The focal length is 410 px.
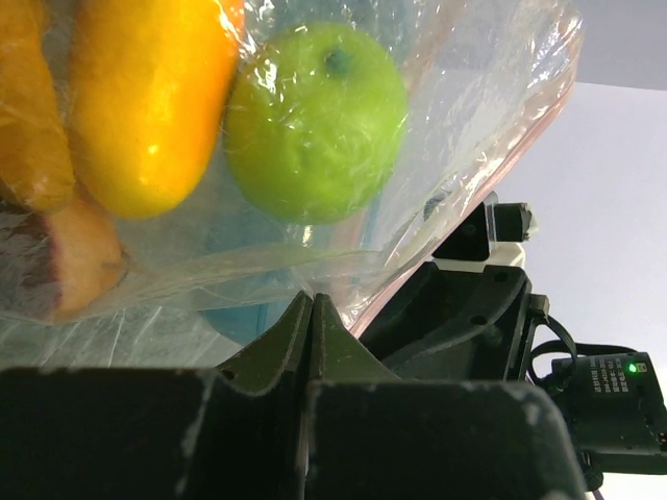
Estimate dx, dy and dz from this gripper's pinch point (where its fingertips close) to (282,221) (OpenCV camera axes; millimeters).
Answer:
(-13, -30, 12)

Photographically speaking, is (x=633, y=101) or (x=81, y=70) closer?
(x=81, y=70)

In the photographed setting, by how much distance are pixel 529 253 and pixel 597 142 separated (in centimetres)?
24.2

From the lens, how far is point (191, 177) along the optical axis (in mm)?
138

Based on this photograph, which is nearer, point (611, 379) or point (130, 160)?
point (130, 160)

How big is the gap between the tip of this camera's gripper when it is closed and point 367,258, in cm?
2.9

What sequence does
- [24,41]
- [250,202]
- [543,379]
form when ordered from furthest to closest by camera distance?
[543,379]
[250,202]
[24,41]

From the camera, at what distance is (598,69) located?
72.6 centimetres

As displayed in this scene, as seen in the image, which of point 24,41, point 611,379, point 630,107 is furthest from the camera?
point 630,107

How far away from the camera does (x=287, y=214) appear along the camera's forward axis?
0.16m

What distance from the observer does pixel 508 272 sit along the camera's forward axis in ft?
0.69

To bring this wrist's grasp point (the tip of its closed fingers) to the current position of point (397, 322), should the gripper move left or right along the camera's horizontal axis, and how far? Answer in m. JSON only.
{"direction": "right", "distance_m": 0.039}

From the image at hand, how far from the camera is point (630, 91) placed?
0.74 m

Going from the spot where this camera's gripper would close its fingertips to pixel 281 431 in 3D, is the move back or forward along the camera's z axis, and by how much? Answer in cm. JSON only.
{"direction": "back", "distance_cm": 9.0}

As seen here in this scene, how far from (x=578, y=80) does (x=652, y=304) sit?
0.43 meters

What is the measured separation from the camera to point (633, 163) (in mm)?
723

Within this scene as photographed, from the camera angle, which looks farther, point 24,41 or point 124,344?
point 124,344

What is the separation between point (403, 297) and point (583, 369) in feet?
0.40

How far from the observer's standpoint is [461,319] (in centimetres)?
19.0

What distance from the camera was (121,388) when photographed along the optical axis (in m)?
0.03

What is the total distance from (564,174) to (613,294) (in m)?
0.23

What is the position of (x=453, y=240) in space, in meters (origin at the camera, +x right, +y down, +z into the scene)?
(0.077, -0.008, 0.259)

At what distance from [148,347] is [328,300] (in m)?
0.19

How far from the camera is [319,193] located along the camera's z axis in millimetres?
152

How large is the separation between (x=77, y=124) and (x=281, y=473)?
11.1 cm

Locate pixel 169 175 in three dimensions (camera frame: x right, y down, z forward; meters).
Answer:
(-0.052, -0.025, 0.129)

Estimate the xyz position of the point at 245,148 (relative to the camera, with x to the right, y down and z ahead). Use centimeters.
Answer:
(-3.1, -3.8, 14.8)
